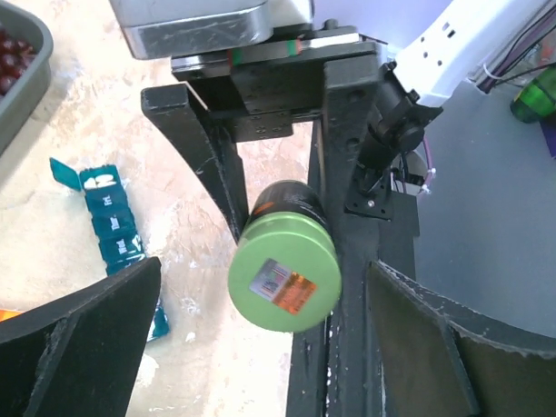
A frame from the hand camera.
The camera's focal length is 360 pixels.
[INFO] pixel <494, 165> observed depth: 590 millimeters.
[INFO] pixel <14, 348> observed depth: 67 millimeters.
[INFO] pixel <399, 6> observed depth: 618 millimeters.
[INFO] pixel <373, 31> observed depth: 661 millimeters.
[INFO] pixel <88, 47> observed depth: 504 millimeters.
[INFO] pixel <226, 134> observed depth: 210 millimeters.
